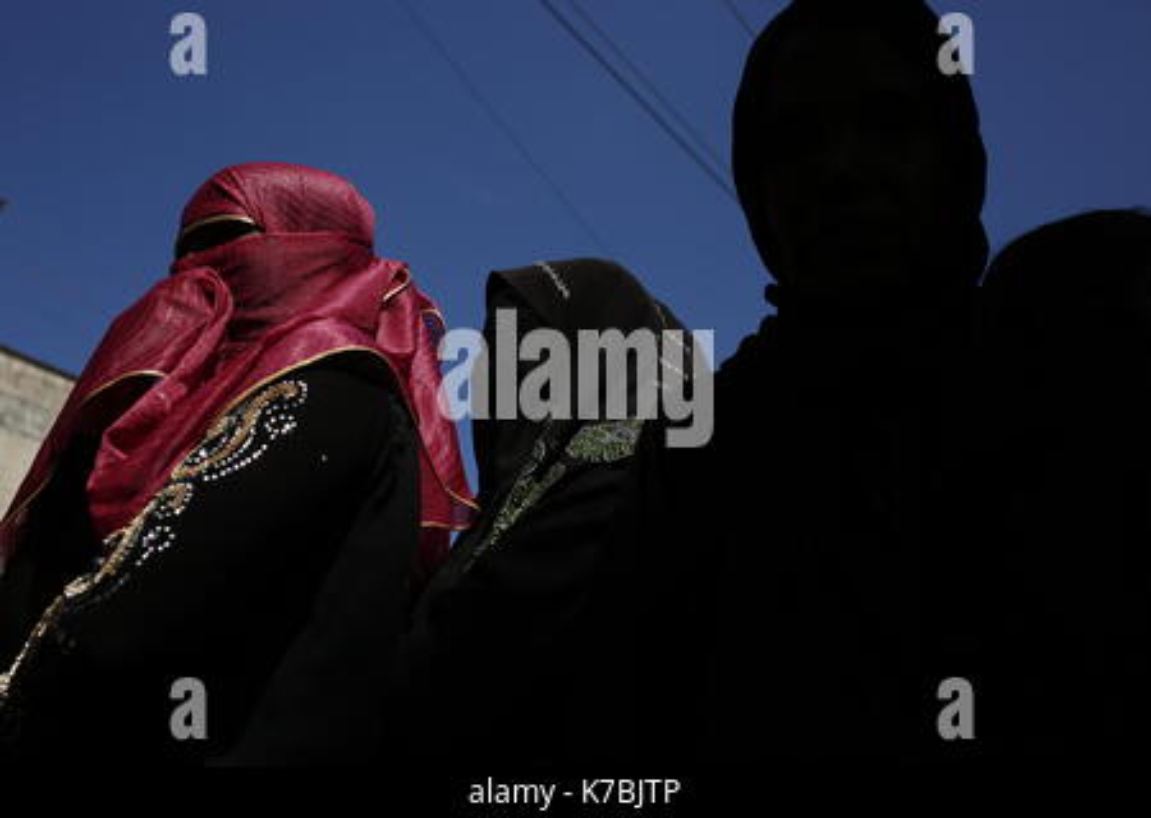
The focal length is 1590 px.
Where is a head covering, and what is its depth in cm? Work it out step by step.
Pixel: (566, 315)
Endpoints: (482, 494), (610, 262)
Apparent size = sqrt((610 - 482)^2 + (494 - 262)^2) = 265 px
Physical size ≈ 33.0 cm
Distance = focal length * physical size / apparent size = 1590 * 33.0 / 265 = 198.0 cm
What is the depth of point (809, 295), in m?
1.542
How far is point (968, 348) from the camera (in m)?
1.438
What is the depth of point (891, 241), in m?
1.502
